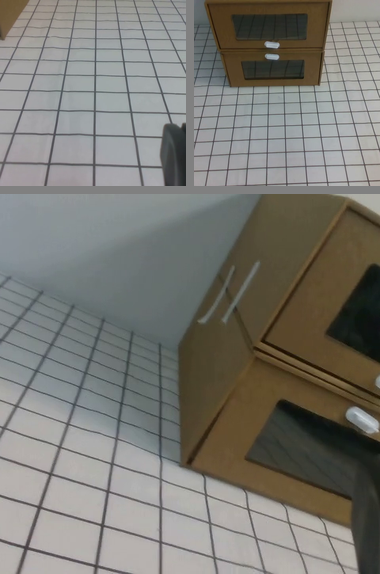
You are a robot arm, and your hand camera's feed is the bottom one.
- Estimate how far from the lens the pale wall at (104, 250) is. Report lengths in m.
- The depth is 0.667 meters.
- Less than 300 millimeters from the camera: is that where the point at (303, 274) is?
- No.
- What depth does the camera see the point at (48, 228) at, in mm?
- The depth is 653 millimeters.
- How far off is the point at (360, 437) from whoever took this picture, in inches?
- The depth is 19.1 inches.
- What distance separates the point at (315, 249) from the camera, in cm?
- About 40.2 centimeters from the camera.
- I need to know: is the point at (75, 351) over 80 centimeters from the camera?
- No.
